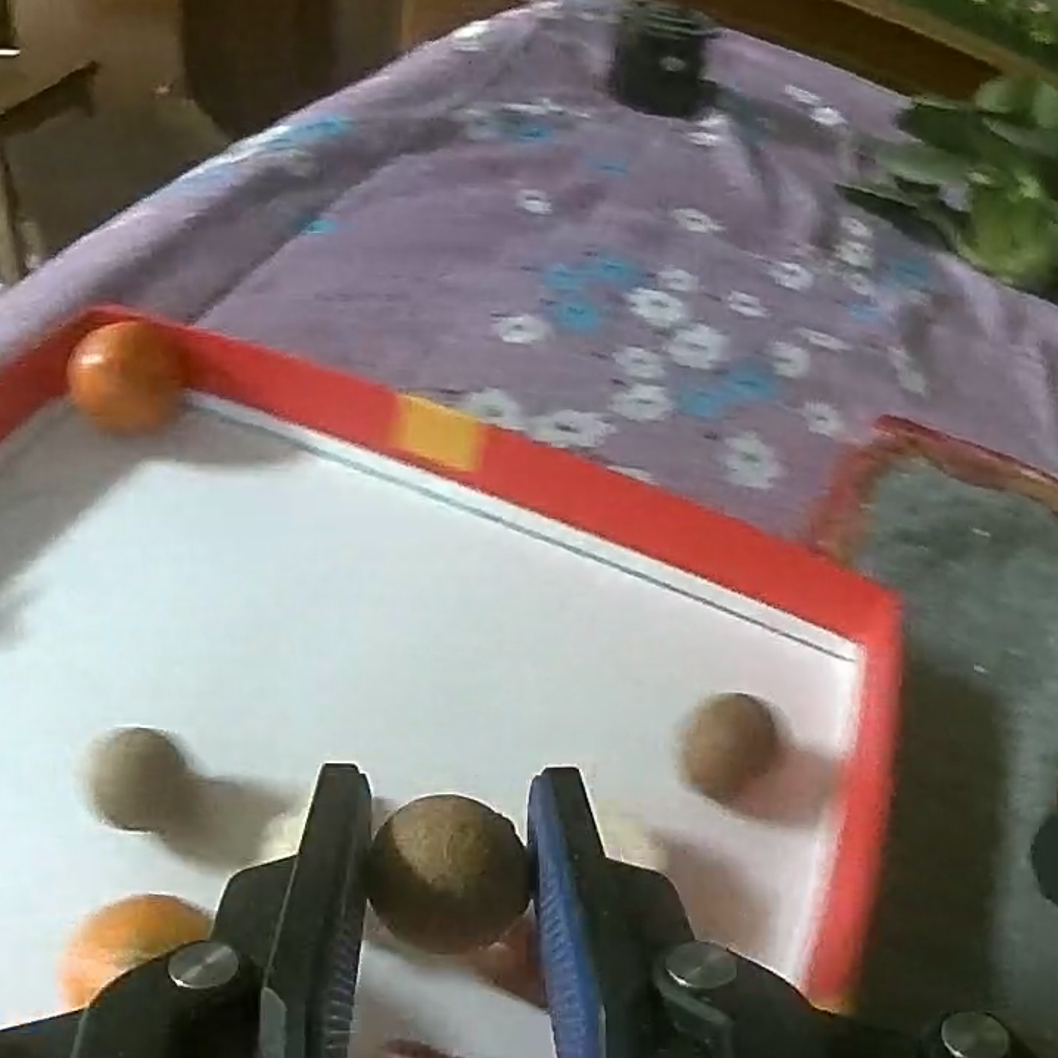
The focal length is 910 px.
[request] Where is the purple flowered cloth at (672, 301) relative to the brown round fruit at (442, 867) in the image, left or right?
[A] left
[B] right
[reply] B
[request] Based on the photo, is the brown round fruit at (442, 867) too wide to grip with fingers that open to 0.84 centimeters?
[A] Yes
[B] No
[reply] A
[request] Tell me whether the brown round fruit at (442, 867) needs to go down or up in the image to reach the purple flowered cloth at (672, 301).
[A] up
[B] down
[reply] A
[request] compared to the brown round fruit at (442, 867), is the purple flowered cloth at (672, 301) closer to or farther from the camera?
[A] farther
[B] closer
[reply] A
